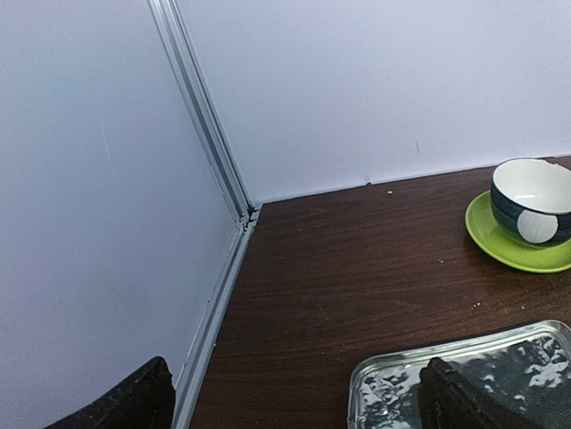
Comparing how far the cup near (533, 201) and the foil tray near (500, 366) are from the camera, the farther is the cup.
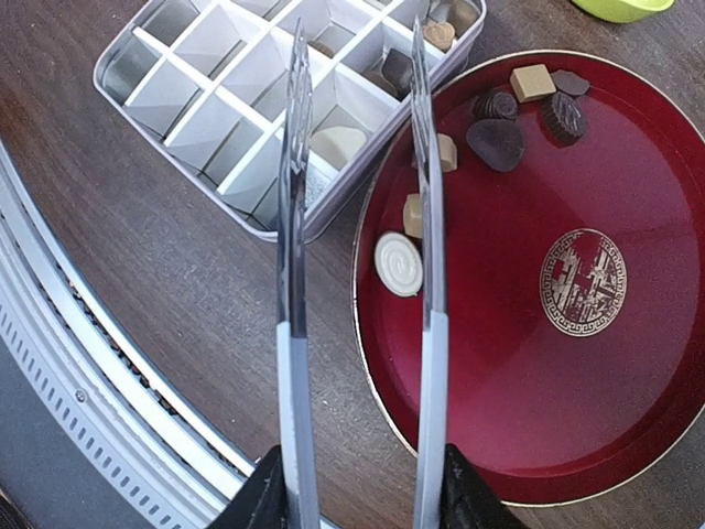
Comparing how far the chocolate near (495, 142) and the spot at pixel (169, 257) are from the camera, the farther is the spot at pixel (169, 257).
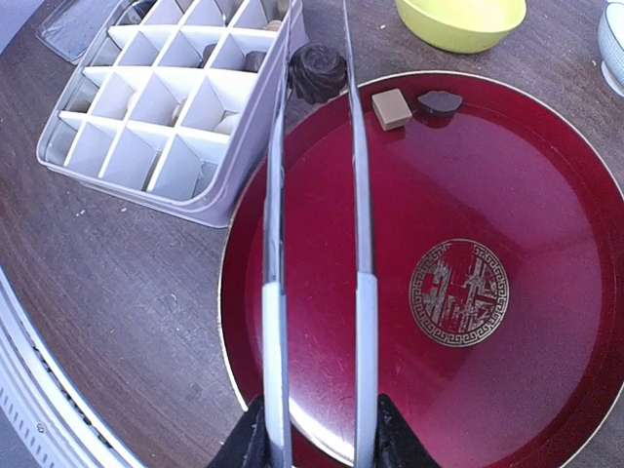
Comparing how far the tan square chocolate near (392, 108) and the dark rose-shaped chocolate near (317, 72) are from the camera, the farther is the tan square chocolate.
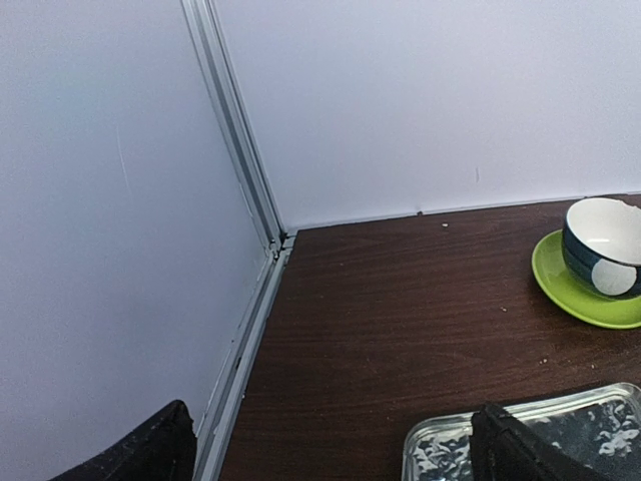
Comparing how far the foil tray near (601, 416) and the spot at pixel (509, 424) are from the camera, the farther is the foil tray near (601, 416).
